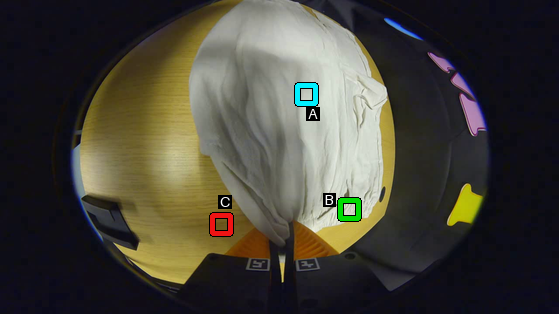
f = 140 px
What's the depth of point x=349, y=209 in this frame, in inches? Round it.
7 inches
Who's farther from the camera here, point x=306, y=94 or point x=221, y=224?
point x=306, y=94
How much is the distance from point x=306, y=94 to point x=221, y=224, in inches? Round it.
7 inches
